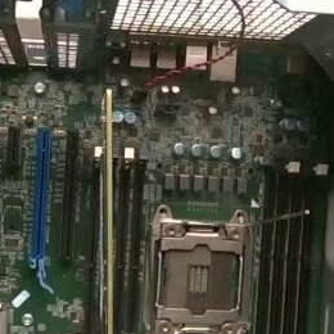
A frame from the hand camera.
[request] If I'm looking through this camera, how far away is the open processor socket at [197, 279]?
[reply] around 36.8 cm
[request] Who's closer to the camera, the point at [17, 43] or the point at [280, 72]?
[reply] the point at [17, 43]
[request] Between the point at [280, 72] and the open processor socket at [197, 279], how far is it?
[reply] around 16.0 cm
[request] Estimate depth: the point at [62, 242].
[reply] around 34.9 cm
[request] What's the spatial distance between the point at [116, 297] and the point at [62, 242]?
[reply] around 5.5 cm
[request] What's the depth to the point at [34, 95]?
[reply] around 35.2 cm
